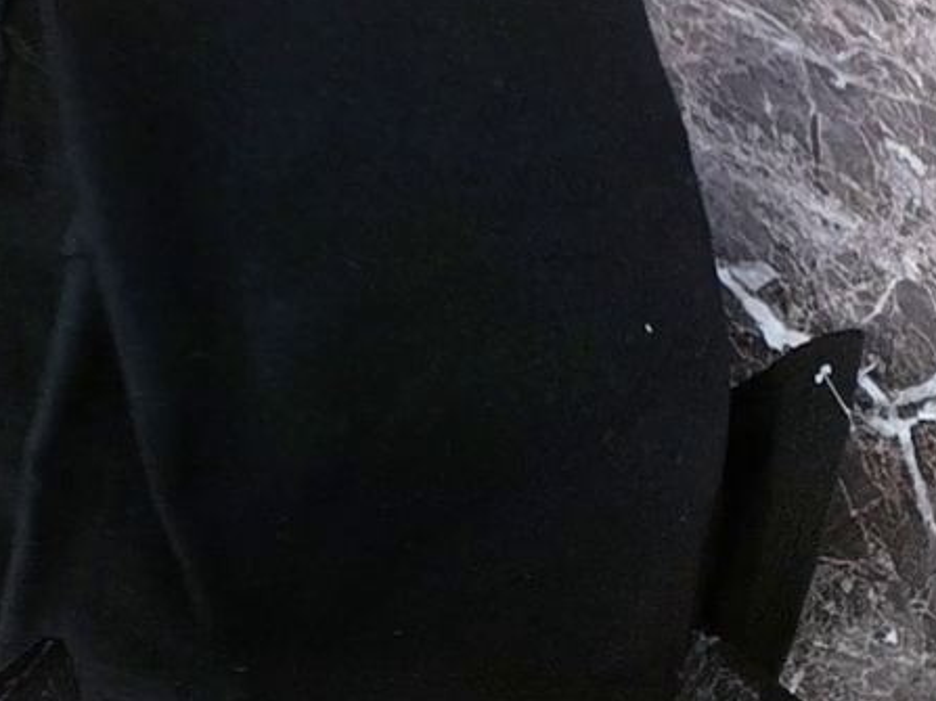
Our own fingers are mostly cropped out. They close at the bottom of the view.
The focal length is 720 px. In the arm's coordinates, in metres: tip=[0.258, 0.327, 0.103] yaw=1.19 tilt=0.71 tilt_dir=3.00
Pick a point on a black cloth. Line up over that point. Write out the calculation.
Black cloth: pixel (325, 317)
Spot straight below the gripper: (430, 621)
Error right in the picture ≈ -0.020 m
Error up in the picture ≈ 0.067 m
Picture right, in the arm's axes = (cos(yaw), sin(yaw)) = (cos(1.19), sin(1.19)) = (0.372, 0.928)
Picture up, in the arm's axes = (-sin(yaw), cos(yaw)) = (-0.928, 0.372)
Move = error right × picture right + error up × picture up = -0.020 × (0.372, 0.928) + 0.067 × (-0.928, 0.372) = (-0.070, 0.006) m
Target = tip + move = (0.258, 0.327) + (-0.070, 0.006) = (0.188, 0.333) m
Distance to move = √((-0.070)² + 0.006²) = 0.070 m
Already lined up (within 0.02 m)? 0.070 ≥ 0.02, so no
